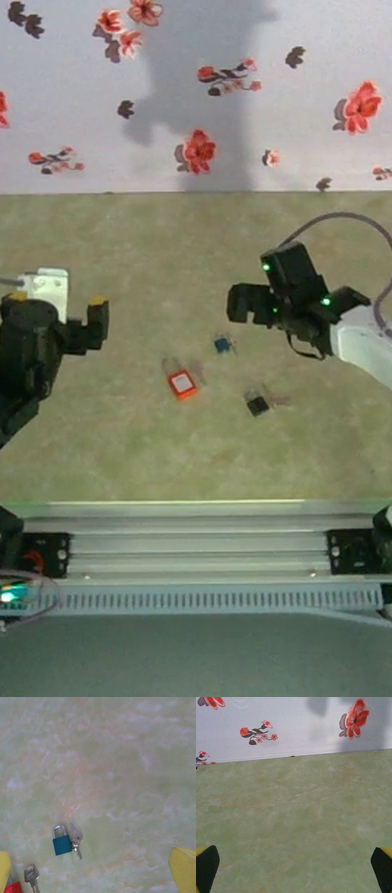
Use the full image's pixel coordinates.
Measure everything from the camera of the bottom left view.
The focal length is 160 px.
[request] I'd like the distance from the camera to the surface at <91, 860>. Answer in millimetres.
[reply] 225mm.
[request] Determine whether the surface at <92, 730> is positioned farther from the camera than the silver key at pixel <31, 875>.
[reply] Yes.
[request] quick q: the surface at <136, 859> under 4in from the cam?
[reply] No.
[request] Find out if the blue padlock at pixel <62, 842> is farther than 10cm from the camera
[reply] Yes.
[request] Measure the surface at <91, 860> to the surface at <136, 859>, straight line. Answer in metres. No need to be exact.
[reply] 0.06m.
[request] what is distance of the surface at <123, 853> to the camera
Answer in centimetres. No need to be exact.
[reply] 22cm.
